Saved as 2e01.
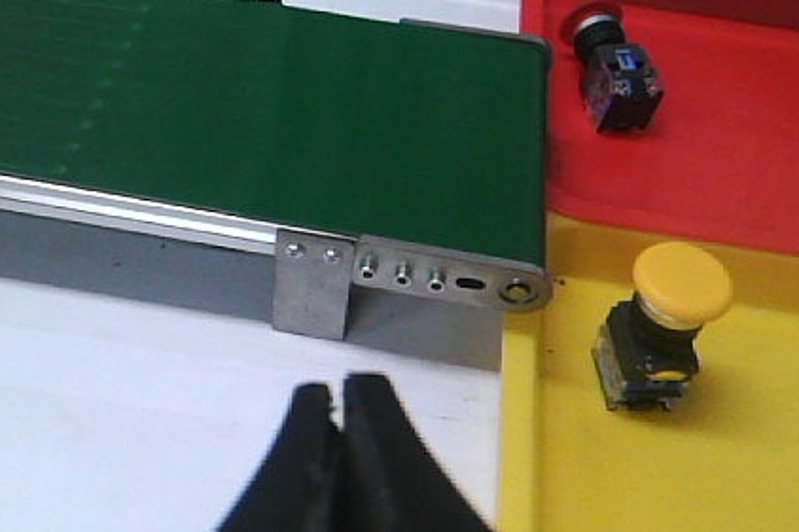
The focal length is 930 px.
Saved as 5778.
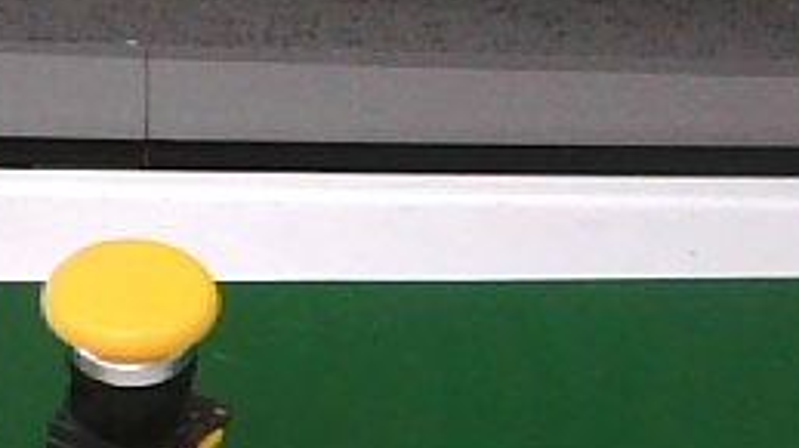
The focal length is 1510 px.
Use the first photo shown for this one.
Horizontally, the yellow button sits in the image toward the right.
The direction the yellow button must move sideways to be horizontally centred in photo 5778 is right.
